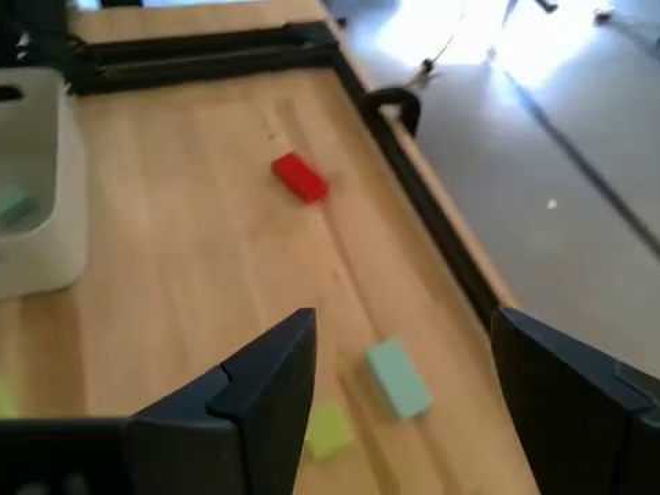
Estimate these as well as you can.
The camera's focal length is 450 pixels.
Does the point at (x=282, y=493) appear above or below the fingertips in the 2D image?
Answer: In the 2D image, the point at (x=282, y=493) is below the fingertips.
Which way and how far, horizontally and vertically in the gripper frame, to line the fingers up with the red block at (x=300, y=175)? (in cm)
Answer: To line the gripper up with the red block at (x=300, y=175) in its own frame, it should move 8.3 centimetres to the left and 3.9 centimetres down.
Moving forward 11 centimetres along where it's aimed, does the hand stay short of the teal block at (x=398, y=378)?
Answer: yes
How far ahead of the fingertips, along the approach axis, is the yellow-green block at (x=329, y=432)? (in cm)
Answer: About 15.3 centimetres along the axis.
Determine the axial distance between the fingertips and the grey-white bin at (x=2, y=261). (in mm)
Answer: 204 millimetres or so.
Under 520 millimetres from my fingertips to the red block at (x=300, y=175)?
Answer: yes
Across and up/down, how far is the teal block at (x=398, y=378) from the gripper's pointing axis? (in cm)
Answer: In the gripper frame, pointing the fingers straight at the teal block at (x=398, y=378) calls for a shift of 1.3 centimetres to the right and 16.9 centimetres down.
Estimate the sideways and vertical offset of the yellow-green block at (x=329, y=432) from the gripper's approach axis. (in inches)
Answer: It's 1.5 inches to the left and 7.0 inches down in the gripper's frame.
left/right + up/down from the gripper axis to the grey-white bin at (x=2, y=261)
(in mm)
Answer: To line the gripper up with the grey-white bin at (x=2, y=261) in its own frame, it should move 280 millimetres to the left and 68 millimetres down.
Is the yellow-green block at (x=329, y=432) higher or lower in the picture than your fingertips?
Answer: In the picture, the yellow-green block at (x=329, y=432) appears lower than the fingertips.
